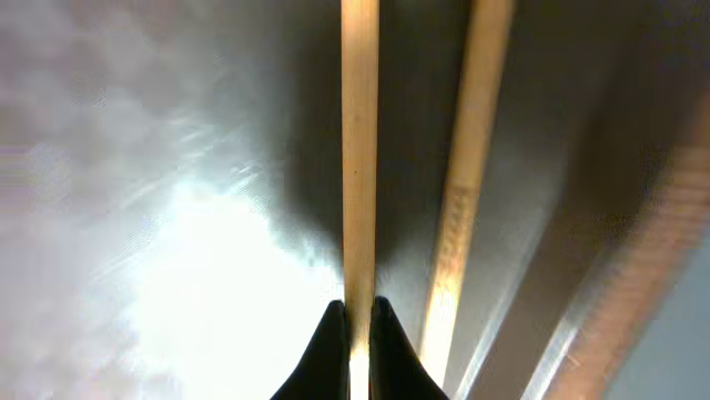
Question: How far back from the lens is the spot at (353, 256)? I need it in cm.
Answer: 10.1 cm

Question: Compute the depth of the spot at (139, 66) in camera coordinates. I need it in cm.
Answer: 9.0 cm

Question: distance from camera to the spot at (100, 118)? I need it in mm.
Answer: 94 mm

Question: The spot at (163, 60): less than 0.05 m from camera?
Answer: no

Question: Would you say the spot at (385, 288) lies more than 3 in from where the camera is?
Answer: yes

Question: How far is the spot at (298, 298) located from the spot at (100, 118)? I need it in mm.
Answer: 75 mm

